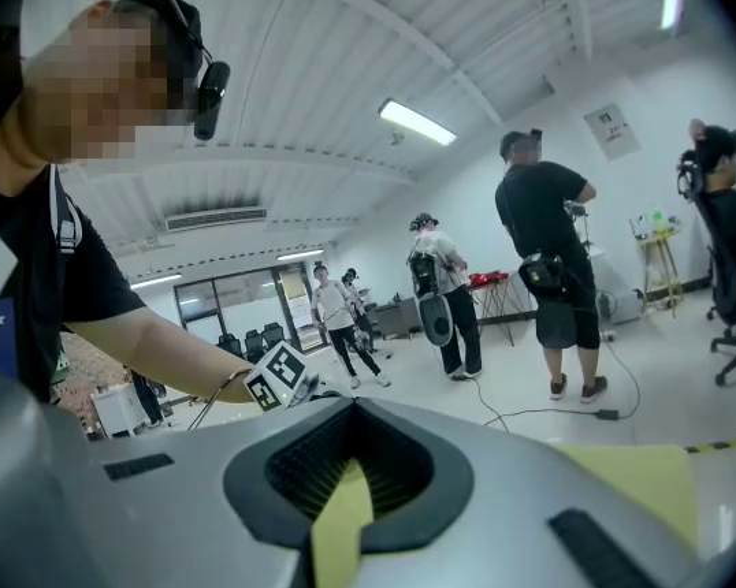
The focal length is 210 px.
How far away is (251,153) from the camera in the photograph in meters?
1.781

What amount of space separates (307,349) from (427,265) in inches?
170.48

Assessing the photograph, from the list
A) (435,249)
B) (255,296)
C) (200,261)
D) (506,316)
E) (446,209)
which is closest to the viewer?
(435,249)

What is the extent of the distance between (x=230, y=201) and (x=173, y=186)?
2.876 ft

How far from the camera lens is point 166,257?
305.5 centimetres

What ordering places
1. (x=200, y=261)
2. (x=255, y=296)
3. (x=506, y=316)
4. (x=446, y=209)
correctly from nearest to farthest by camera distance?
(x=506, y=316)
(x=446, y=209)
(x=200, y=261)
(x=255, y=296)

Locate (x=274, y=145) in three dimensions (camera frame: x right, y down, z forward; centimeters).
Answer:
(-102.0, -167.4, 192.4)

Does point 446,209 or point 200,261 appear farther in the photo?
point 200,261

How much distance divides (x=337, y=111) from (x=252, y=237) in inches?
120.24

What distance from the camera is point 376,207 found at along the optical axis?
436.1 centimetres

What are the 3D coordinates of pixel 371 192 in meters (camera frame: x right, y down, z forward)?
(0.081, -1.974, 3.827)

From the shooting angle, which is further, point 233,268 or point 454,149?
point 233,268

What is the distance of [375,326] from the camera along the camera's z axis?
4747mm

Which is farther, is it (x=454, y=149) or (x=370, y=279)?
(x=370, y=279)

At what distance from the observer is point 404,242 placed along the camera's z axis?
4038 millimetres

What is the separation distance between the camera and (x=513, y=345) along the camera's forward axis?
79.68 inches

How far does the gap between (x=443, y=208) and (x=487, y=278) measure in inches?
65.68

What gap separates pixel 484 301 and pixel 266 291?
481.1 centimetres

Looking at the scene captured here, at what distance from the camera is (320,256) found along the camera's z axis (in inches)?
215.21

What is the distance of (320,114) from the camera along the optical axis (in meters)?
1.722

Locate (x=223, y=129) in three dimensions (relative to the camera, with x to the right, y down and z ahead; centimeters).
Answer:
(-133.1, -158.3, 141.4)

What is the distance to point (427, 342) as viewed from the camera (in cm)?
331.4

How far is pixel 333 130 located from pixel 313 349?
4.706m
